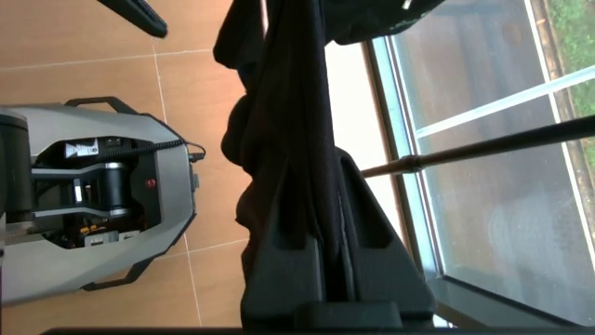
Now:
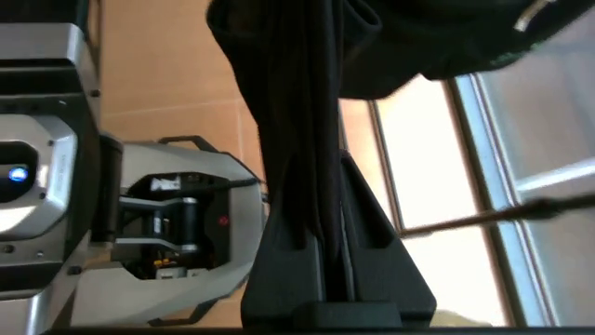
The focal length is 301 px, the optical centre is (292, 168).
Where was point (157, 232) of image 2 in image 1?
[79, 200]
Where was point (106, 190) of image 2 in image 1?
[14, 172]
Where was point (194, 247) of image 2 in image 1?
[123, 212]
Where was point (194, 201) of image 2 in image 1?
[117, 166]
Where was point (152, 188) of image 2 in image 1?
[67, 155]
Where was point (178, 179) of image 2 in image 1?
[96, 143]
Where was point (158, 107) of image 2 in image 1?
[58, 62]
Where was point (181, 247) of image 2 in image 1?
[109, 213]
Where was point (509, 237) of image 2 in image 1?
[410, 178]
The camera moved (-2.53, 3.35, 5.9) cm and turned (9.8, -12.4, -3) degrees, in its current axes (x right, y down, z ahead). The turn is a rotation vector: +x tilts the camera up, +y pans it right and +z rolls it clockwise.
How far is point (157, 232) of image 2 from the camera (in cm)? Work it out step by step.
Same point in image 1: (79, 200)
Lens distortion: small
Without the rotation = (79, 200) rotated by (-9.8, 12.4, 3) degrees = (158, 238)
Shift in y = 238 - 232 = 6 px, too small to triangulate
Depth by eye ~ 91.9 cm
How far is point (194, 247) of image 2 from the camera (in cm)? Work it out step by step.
Same point in image 1: (123, 212)
Lens distortion: small
Without the rotation = (123, 212) rotated by (-9.8, 12.4, 3) degrees = (193, 253)
Shift in y = 253 - 247 = 6 px, too small to triangulate
Depth by eye ~ 96.9 cm
